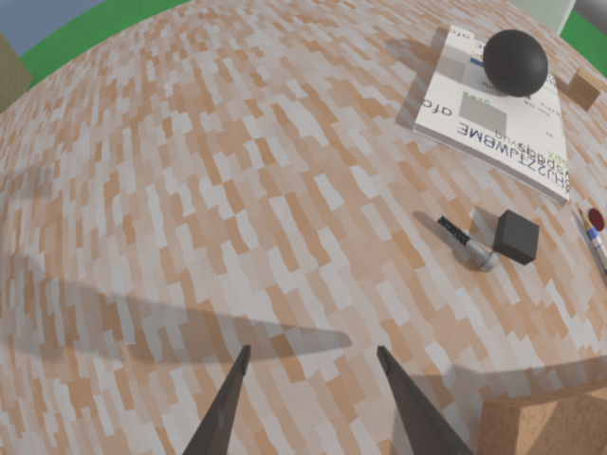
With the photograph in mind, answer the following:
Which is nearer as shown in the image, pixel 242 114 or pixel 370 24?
pixel 242 114

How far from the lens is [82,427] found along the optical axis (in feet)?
0.45

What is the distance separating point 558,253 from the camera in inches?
6.66

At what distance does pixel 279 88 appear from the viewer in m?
0.25

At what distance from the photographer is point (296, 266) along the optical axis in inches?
7.10

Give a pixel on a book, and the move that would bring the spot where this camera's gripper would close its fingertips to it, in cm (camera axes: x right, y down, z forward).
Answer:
(495, 119), offset (16.1, -15.7, 6.7)

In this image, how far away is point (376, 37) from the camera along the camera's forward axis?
0.937 ft

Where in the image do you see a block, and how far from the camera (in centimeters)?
[516,238], 16.3 centimeters

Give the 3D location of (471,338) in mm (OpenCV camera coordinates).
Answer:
(102, 67, 153)

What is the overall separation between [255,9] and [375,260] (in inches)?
14.86

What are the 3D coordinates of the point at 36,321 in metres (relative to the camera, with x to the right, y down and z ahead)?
(-0.221, 0.078, 0.169)

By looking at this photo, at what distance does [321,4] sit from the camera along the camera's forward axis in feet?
1.09

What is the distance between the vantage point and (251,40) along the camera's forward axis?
29.5 cm

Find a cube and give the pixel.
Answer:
(583,89)

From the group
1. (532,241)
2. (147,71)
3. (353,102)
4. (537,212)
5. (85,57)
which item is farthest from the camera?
(85,57)

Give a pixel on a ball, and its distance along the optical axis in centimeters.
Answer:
[515, 63], 17.9 centimeters

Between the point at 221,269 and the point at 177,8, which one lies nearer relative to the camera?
the point at 221,269

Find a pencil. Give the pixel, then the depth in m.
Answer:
(596, 242), 0.162 m

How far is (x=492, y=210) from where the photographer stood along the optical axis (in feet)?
0.61

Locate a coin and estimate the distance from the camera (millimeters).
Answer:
(597, 219), 175 millimeters

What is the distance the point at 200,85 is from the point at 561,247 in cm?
35.2

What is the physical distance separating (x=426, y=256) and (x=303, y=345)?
93mm

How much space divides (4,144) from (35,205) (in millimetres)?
217
